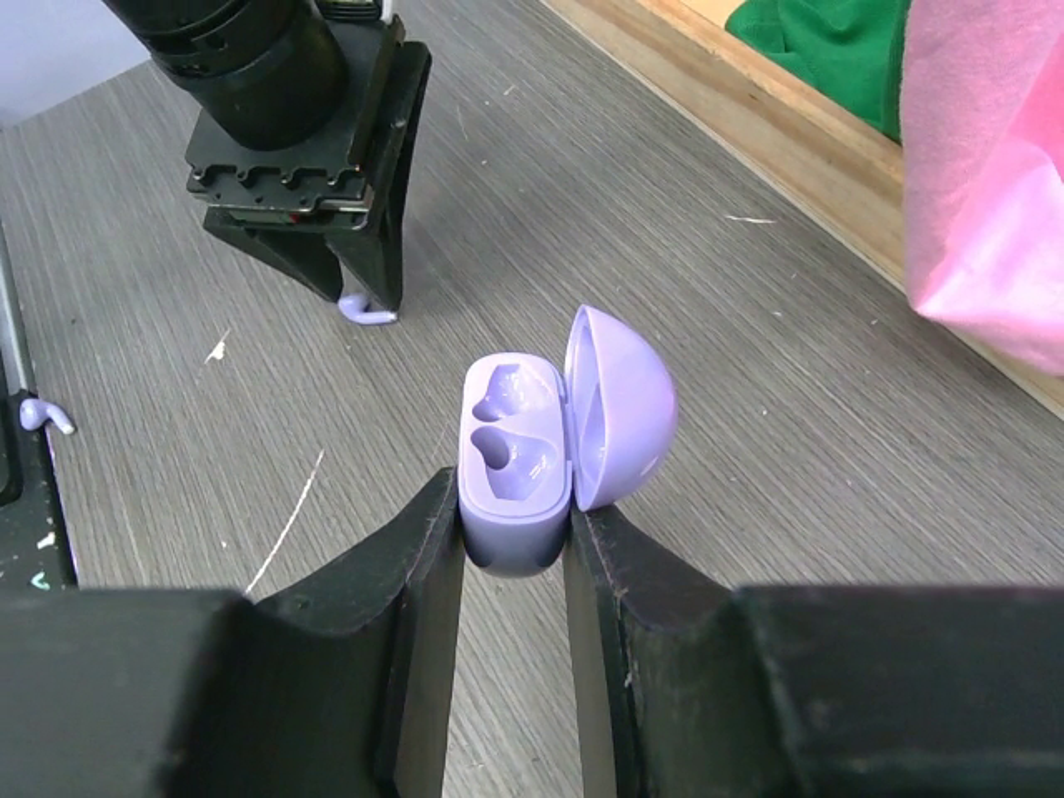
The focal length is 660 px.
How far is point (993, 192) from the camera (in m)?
0.196
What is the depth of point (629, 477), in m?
0.109
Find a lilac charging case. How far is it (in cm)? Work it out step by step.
Pixel: (544, 439)
Opposite edges: (460, 509), (649, 345)
Span in pixels = √((649 - 460)² + (509 - 345)²) = 250 px
Actual span ≈ 4.4 cm
Depth = focal length × actual span / span in pixels = 660 × 4.4 / 250 = 11.6 cm
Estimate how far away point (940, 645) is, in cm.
3.2
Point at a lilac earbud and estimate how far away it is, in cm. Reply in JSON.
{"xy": [35, 411], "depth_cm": 33.6}
